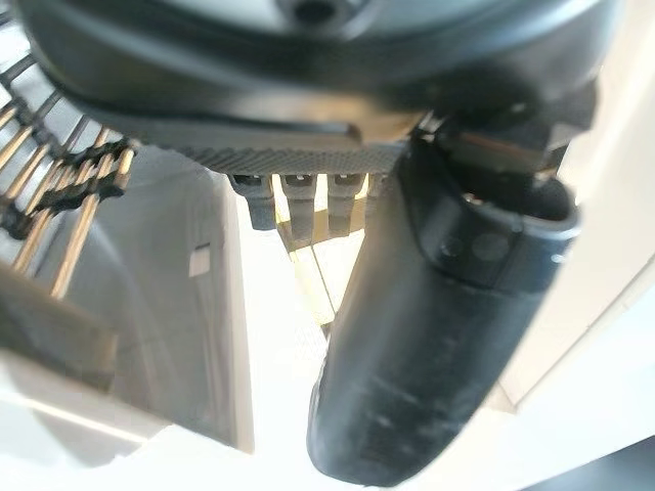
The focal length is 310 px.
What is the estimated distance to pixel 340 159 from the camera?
78 mm

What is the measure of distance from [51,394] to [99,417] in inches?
0.78

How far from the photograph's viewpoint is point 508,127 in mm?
53

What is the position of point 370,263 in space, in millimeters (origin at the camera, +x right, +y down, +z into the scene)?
(7, 1, 67)

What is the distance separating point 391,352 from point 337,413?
2.7 cm

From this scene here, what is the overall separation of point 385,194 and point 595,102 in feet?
0.13

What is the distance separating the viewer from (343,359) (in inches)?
2.93

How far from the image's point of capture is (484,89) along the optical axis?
4.9cm

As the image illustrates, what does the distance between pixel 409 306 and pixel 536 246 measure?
0.078ft

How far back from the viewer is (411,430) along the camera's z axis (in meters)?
0.07

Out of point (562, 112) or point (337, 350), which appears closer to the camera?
point (562, 112)

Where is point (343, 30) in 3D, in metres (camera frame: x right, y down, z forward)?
(0.000, -0.033, 0.044)

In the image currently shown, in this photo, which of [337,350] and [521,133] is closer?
[521,133]

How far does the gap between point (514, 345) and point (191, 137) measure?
75 mm

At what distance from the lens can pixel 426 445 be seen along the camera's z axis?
0.07 m

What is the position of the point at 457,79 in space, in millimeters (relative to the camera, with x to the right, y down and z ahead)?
(18, -28, 48)

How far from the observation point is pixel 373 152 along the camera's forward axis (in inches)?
2.92

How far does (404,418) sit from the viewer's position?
7.0 cm

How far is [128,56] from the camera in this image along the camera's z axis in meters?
0.05

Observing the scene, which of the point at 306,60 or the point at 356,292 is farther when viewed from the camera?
the point at 356,292

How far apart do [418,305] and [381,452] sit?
0.139 ft
